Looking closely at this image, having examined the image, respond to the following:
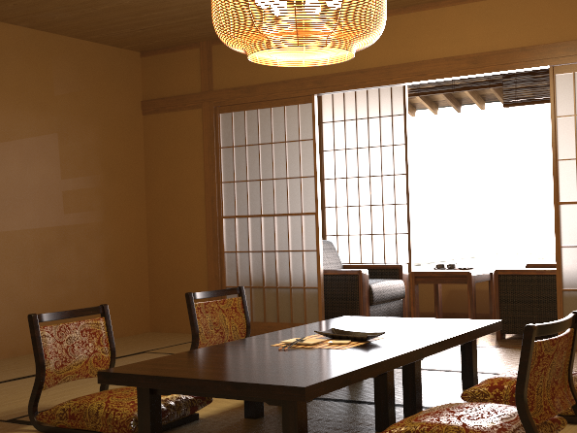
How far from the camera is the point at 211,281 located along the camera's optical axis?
24.2ft

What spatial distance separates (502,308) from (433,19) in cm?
219

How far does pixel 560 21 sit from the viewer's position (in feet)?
18.7

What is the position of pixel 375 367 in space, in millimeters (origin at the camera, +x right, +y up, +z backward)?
(348, -600, -3401)

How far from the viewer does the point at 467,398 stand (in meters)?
3.93

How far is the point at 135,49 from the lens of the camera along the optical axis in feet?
25.2

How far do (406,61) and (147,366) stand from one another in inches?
141

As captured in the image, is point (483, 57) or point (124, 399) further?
point (483, 57)

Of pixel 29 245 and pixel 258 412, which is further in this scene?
pixel 29 245

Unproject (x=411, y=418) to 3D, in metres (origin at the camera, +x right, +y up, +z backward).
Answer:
(0.48, -0.78, -3.30)

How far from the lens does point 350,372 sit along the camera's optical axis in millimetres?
3234

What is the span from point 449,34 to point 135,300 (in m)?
3.57

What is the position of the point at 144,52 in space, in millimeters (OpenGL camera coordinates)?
(-1280, 1455, -7794)

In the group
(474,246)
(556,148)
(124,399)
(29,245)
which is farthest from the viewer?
(474,246)

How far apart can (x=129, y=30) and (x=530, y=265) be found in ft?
12.3

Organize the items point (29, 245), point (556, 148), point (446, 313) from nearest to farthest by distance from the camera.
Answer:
point (556, 148) → point (29, 245) → point (446, 313)

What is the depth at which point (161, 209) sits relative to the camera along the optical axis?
7.71 metres

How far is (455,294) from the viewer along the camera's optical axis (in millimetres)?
7948

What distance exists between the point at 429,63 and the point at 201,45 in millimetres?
2158

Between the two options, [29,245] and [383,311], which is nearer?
[29,245]

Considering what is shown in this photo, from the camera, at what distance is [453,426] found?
3.13 metres

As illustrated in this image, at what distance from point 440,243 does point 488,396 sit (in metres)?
10.8

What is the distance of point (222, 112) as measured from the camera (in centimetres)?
735
